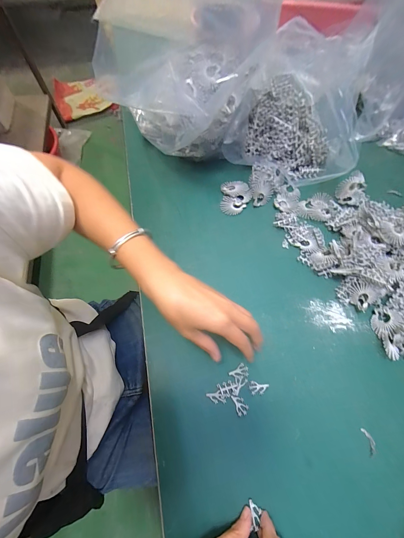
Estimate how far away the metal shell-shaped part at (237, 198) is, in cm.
41.9
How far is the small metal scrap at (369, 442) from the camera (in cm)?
28.7
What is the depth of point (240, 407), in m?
0.296
